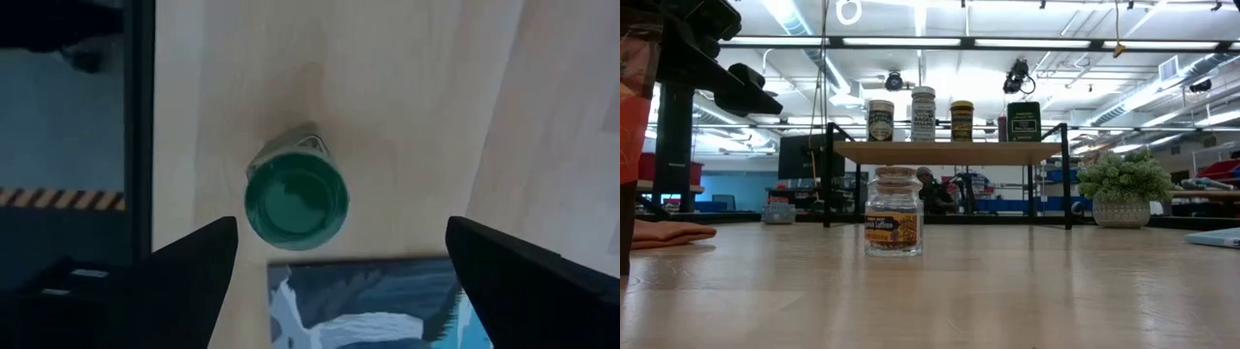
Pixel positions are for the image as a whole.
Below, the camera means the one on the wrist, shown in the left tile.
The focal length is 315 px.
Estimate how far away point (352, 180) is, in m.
0.243
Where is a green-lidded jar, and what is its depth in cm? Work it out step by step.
Location: (295, 199)
Edges: (247, 217), (337, 170)
Size in pixels = sqrt((337 - 247)**2 + (217 - 170)**2) = 102 px
Actual size ~ 4.1 cm
Depth = focal length * actual size / size in pixels = 315 * 4.1 / 102 = 12.7 cm
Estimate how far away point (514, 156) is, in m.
0.243
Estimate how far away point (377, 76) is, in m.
0.226
